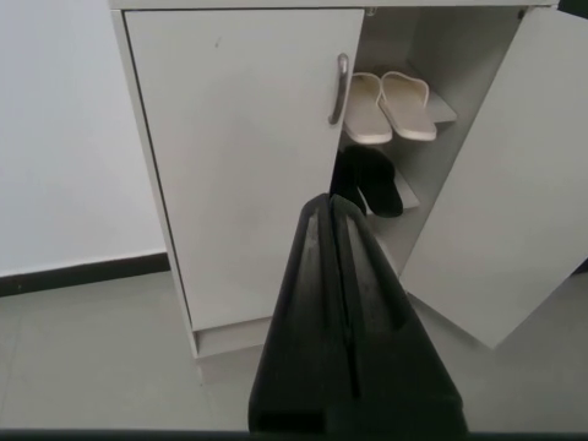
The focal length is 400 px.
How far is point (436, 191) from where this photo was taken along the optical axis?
2.707 ft

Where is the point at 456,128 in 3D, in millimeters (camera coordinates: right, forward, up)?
(302, 740, 172)

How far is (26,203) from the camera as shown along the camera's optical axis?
89.0 cm

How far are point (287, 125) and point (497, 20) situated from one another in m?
0.367

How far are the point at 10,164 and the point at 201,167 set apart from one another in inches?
20.59

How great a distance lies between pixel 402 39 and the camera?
84.0cm

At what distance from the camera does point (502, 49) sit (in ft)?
1.968

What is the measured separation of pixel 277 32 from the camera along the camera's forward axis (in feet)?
1.486

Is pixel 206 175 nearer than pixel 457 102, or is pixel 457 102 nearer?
pixel 206 175

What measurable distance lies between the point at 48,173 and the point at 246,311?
518 millimetres

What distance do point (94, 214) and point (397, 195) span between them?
2.344 feet

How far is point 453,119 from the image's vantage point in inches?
28.66

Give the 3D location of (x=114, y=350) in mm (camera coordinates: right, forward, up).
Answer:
(-453, 1000, -329)

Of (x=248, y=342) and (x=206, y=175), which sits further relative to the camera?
(x=248, y=342)

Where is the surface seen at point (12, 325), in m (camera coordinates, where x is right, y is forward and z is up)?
(-0.723, 1.017, -0.269)

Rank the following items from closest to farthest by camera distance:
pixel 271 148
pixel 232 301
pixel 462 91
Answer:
pixel 271 148 → pixel 462 91 → pixel 232 301

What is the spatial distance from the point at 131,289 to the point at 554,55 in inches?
42.48

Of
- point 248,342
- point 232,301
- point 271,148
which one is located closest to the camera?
point 271,148

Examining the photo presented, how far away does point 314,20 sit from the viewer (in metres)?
0.455

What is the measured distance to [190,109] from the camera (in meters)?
0.489

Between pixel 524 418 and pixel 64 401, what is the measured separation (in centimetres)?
113.0

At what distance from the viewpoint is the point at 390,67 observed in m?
0.842

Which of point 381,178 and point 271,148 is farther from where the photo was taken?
point 381,178
